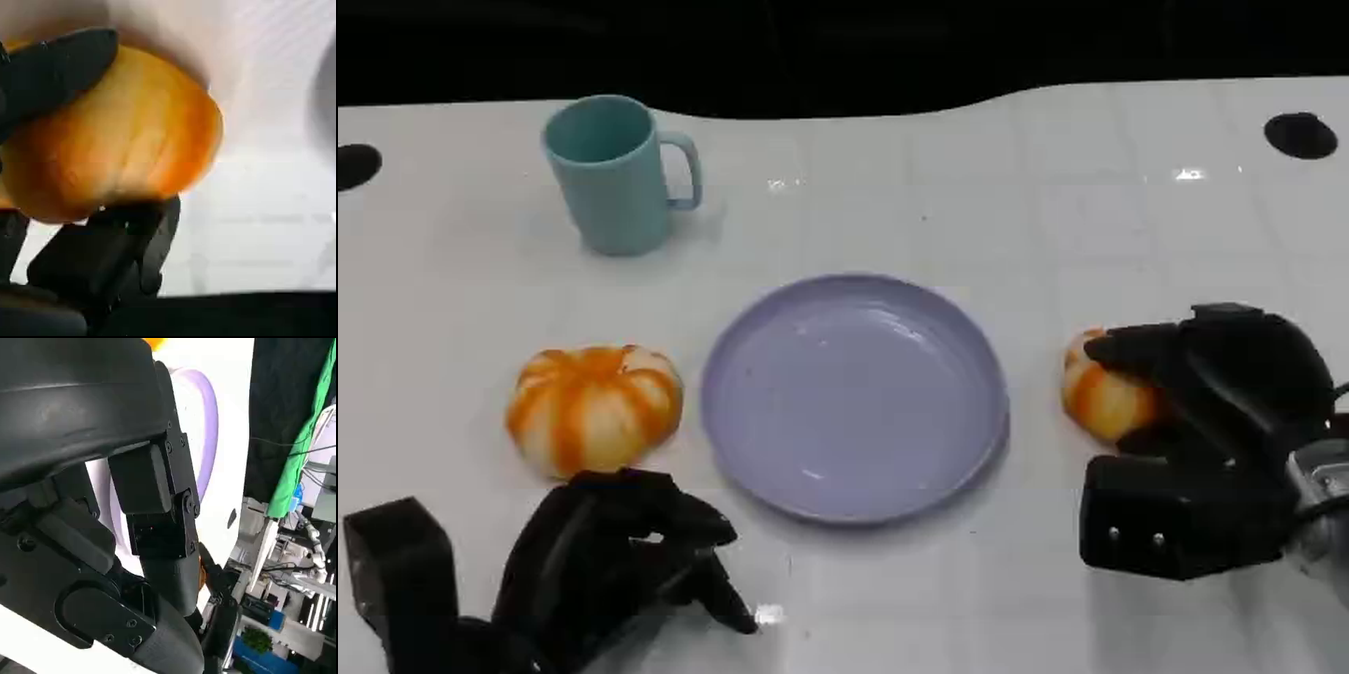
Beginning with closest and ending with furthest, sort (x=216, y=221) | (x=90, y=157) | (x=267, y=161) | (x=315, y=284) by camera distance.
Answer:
1. (x=90, y=157)
2. (x=267, y=161)
3. (x=216, y=221)
4. (x=315, y=284)

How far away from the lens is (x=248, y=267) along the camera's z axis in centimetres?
36.4

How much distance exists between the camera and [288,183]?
0.234 m

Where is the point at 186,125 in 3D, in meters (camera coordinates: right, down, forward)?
(0.005, -0.012, 0.133)

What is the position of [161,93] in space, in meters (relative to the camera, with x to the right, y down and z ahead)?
(-0.002, -0.020, 0.126)

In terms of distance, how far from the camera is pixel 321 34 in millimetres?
145

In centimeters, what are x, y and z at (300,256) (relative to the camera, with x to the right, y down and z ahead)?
(9.4, 6.5, 33.7)

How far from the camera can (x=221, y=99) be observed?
17.3 centimetres

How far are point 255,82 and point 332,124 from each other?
0.042 metres

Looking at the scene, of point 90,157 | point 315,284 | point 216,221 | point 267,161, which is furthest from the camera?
point 315,284

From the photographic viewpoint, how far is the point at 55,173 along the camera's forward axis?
0.115 metres

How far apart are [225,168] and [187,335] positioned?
1.678 ft

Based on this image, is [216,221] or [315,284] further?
[315,284]

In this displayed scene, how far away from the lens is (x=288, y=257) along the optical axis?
341 mm

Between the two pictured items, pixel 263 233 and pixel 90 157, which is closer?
pixel 90 157

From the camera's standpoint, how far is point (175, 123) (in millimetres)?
130

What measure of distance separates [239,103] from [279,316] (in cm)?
56.9

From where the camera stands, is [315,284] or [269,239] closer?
[269,239]

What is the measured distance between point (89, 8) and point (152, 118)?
0.040 meters

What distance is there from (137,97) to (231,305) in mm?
611

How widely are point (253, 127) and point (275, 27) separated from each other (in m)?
0.053

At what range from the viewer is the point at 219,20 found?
0.139 metres

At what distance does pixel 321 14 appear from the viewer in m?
0.138
